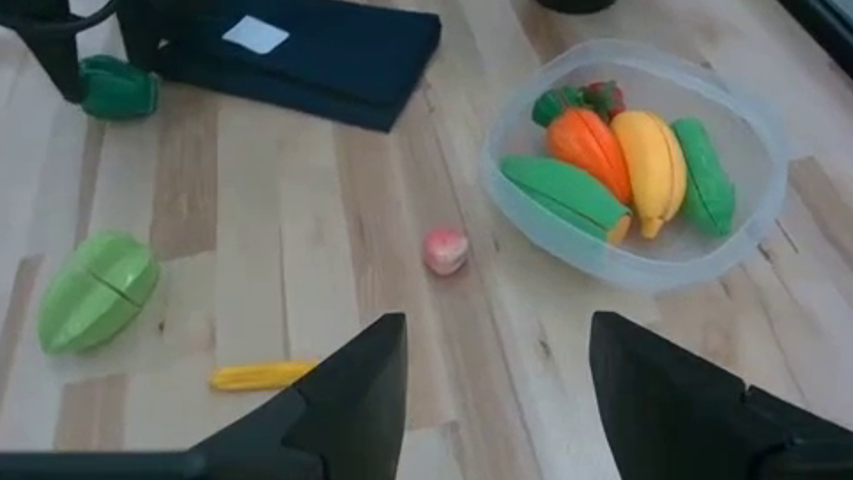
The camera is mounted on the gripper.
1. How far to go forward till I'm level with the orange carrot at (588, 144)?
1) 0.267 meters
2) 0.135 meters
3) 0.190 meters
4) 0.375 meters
1)
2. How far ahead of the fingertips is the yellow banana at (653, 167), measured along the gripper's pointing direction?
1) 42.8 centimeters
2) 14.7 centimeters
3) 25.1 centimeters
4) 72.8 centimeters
3)
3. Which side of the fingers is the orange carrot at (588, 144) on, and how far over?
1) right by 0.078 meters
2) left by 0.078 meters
1)
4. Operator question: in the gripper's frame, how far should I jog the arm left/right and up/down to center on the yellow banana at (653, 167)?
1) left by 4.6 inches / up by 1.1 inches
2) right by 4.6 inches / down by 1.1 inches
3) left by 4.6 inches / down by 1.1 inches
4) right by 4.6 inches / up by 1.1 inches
2)
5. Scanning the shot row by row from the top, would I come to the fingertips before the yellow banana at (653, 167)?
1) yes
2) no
2)
